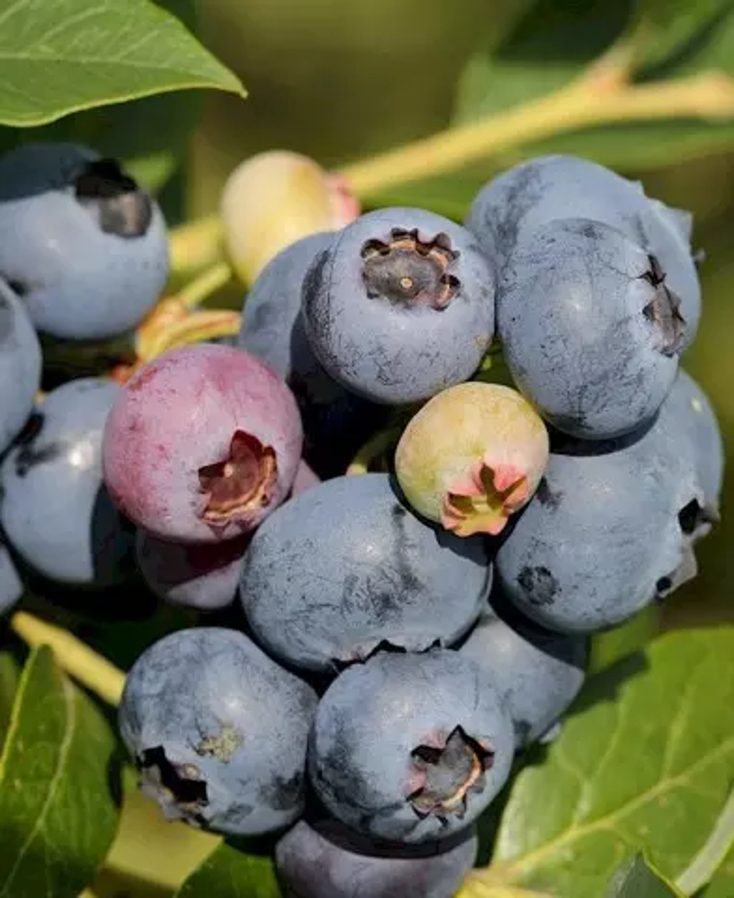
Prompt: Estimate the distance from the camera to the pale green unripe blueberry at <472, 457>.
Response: ~5.9in

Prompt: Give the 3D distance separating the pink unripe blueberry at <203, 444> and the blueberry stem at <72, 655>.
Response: ~1.2in

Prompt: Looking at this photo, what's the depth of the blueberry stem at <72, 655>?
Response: ~7.0in

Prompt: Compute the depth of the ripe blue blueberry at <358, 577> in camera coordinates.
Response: ~6.0in

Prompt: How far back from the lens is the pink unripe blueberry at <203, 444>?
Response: ~6.1in

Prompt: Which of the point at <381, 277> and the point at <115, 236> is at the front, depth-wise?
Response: the point at <381, 277>

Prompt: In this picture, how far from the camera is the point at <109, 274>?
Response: ~6.8in

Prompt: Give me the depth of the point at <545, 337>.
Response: ~5.9in

